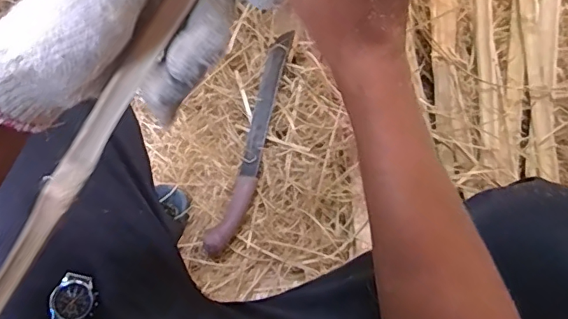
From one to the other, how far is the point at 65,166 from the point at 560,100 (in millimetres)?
812

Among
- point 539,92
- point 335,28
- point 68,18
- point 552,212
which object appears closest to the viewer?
point 68,18

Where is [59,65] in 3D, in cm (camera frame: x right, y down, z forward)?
(-10.1, -4.2, 21.8)

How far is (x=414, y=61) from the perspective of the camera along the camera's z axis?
86.6 centimetres

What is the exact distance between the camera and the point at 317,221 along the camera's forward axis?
2.678 ft

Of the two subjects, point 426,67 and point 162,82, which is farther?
point 426,67

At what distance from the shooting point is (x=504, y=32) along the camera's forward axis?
0.88 meters

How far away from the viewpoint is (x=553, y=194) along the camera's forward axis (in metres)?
0.34

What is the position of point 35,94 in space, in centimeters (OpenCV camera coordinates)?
(-12.2, -3.2, 23.8)

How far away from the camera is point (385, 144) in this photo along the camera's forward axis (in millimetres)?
256

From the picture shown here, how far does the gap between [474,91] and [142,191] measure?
599 millimetres

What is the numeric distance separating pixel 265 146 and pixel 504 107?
0.40m

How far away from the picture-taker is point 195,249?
33.11 inches

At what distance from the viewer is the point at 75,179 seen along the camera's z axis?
0.917 feet

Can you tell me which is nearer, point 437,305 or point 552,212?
point 437,305

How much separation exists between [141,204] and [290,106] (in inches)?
17.15

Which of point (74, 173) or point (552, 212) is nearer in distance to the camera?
point (74, 173)

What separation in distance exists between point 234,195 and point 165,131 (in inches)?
7.04

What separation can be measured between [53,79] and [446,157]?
68.8cm

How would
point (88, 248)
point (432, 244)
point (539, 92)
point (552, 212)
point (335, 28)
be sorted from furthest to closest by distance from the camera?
point (539, 92), point (88, 248), point (552, 212), point (432, 244), point (335, 28)

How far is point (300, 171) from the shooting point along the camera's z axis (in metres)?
0.84

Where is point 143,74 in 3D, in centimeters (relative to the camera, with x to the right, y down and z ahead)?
(-7.3, -4.4, 25.4)

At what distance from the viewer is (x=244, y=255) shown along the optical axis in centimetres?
83.5
